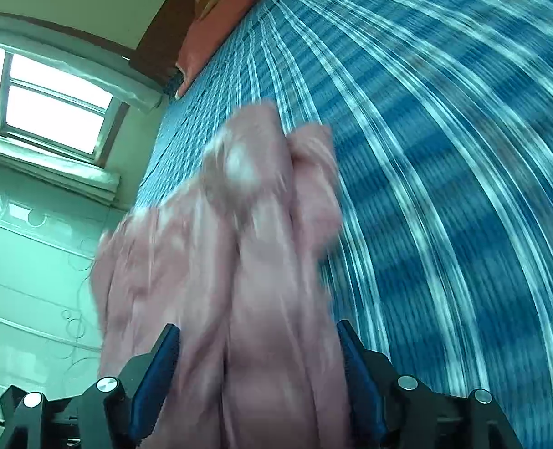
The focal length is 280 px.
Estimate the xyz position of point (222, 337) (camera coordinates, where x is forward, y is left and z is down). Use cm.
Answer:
(10.3, 2.1, 4.4)

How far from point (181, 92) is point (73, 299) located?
1.884 m

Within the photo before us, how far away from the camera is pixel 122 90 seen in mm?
1446

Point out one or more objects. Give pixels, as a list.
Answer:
- plaid bed [459, 180]
- window [36, 98]

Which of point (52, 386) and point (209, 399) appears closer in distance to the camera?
point (209, 399)

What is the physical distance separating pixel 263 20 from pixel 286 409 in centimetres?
70.4

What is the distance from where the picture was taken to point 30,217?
1893mm

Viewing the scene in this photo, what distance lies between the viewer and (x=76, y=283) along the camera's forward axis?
6.286ft

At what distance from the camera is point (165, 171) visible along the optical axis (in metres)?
0.673

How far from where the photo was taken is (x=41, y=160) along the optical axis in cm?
188.1

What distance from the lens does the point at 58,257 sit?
75.48 inches

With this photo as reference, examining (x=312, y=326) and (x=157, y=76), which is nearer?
(x=312, y=326)

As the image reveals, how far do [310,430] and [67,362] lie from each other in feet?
8.007

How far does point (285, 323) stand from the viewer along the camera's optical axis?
97 mm

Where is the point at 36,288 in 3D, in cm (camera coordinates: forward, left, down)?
(168.2, 200.4, 46.4)

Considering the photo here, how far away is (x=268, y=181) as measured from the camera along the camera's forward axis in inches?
5.12

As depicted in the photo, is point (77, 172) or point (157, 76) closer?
point (157, 76)

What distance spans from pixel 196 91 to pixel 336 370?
92.7 centimetres
